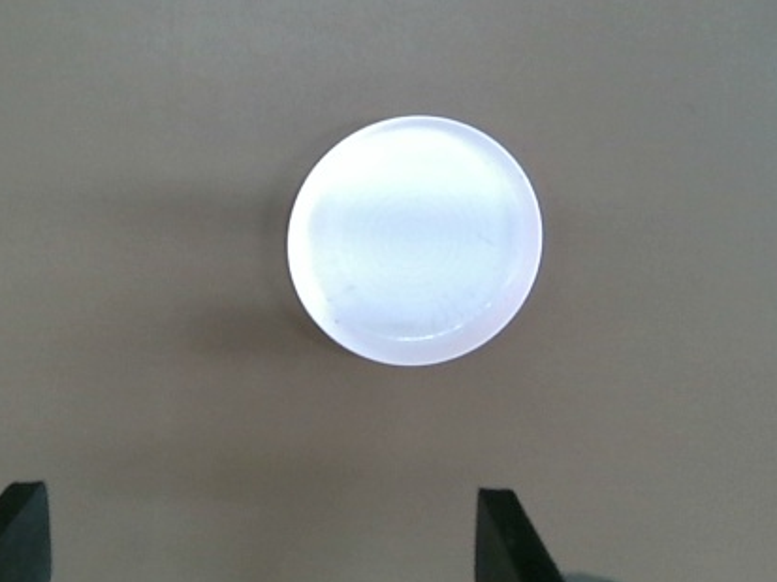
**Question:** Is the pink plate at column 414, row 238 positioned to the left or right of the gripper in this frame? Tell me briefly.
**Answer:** It's right for the pink plate at column 414, row 238.

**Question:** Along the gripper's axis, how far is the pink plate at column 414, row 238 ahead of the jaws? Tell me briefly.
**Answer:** Roughly 38.3 centimeters.

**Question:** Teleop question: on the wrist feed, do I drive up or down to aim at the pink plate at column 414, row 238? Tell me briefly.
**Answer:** Should be up.

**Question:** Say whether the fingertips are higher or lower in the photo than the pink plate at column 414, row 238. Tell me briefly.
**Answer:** The fingertips are lower in the photo.

